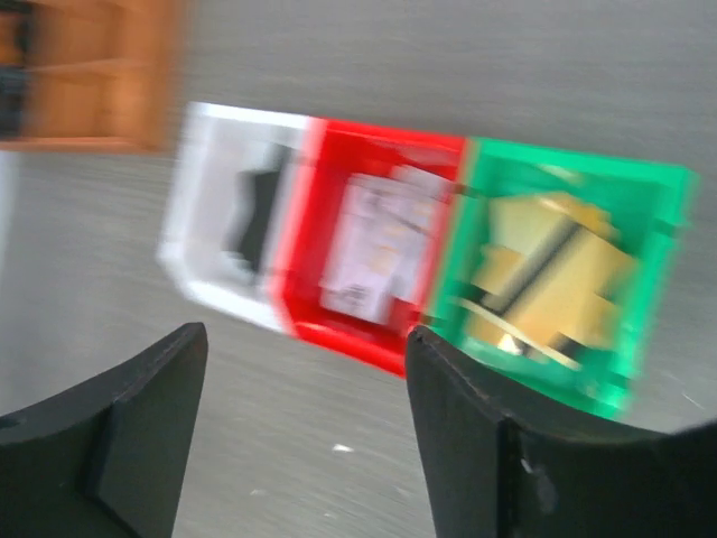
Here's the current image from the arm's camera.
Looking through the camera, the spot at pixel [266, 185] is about 46.2cm away.
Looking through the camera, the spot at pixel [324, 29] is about 45.6cm away.
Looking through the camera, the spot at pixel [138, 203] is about 53.9cm away.
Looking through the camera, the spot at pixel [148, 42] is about 50.2cm away.
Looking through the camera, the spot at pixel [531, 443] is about 6.7cm away.
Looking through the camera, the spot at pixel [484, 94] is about 39.9cm away.
